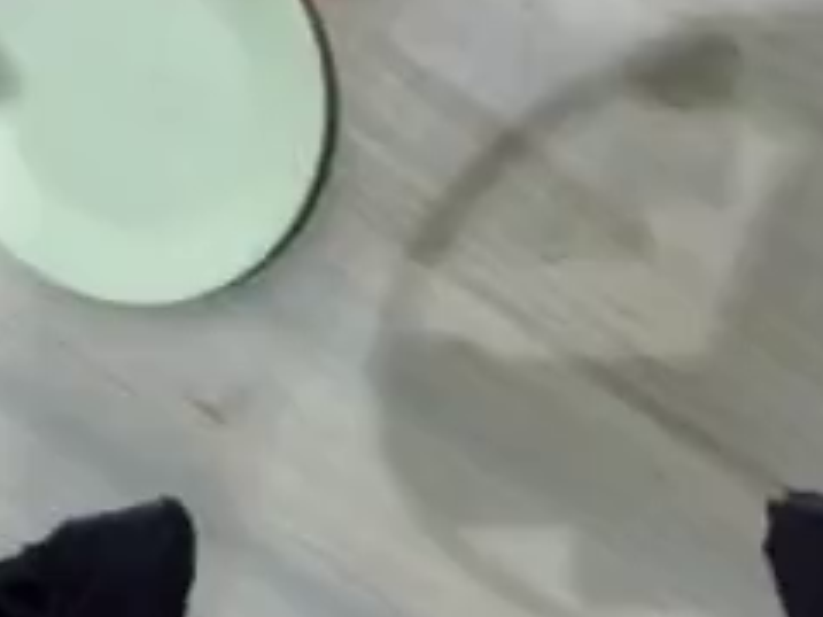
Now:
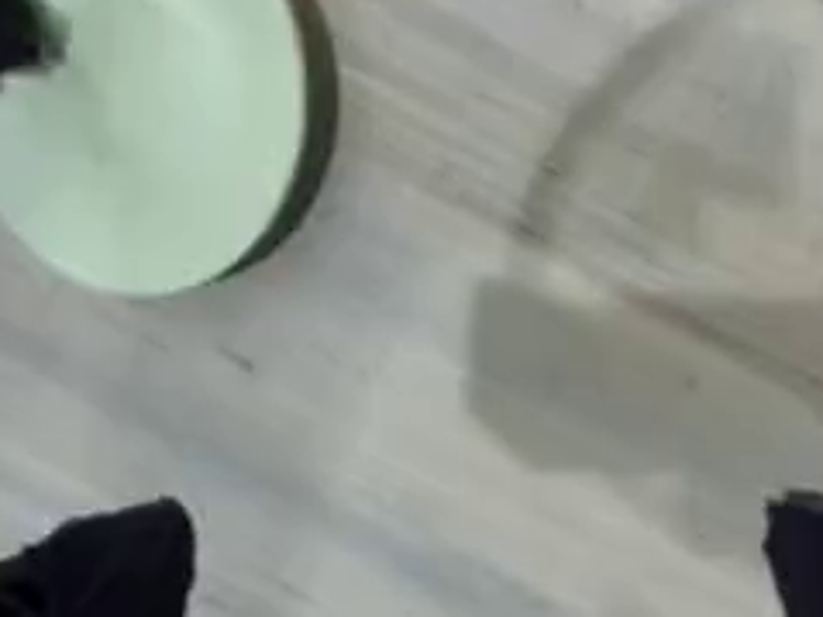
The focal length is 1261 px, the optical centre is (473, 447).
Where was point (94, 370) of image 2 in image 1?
[46, 402]
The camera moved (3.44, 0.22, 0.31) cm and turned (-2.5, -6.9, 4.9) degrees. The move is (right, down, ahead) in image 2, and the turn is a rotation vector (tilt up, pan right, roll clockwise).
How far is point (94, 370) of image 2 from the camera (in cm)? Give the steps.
In image 1: (46, 402)
Lens distortion: small
Without the rotation = (46, 402) rotated by (2.5, 6.9, -4.9) degrees = (204, 378)
Parallax in x = 204 − 94 = 110 px
Pixels from centre = 204 − 473 = -269 px
Depth = (focal length × move right − pixels from centre × move ahead) / parallax = (1261 × 3.44 − (-269) × 0.31) / 110 = (4337.84 − (-83.39)) / 110 = 4421.23 / 110 = 40.2 cm
